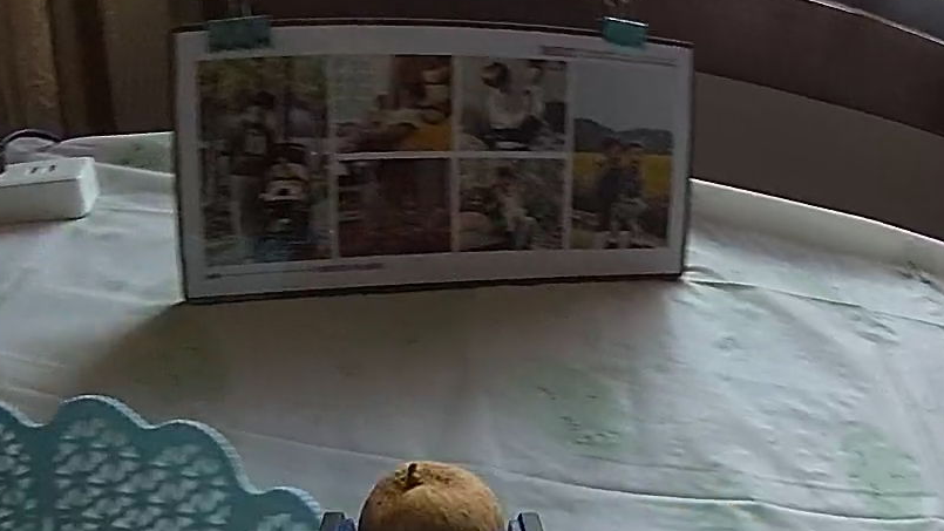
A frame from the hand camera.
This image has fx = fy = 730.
Could the gripper sweep through the whole left half of the photo and hit the white power strip at (38, 189)? -> yes
If a photographer sorted just the white power strip at (38, 189) and the fruit at (429, 517) into near and far layers, would the white power strip at (38, 189) go in the background or the foreground? -> the background
Suppose the picture is spun 180°: on which side of the white power strip at (38, 189) does the fruit at (429, 517) land, right or left? -> left
